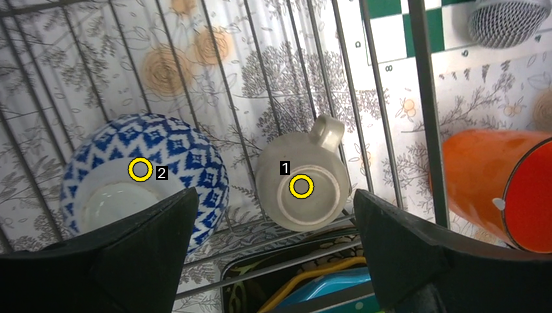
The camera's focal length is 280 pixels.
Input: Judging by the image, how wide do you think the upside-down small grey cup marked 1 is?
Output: 6 cm
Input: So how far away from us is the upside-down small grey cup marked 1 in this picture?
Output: 17 cm
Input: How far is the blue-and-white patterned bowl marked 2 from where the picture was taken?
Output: 16 cm
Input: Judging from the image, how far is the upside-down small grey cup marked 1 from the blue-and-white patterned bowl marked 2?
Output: 10 cm
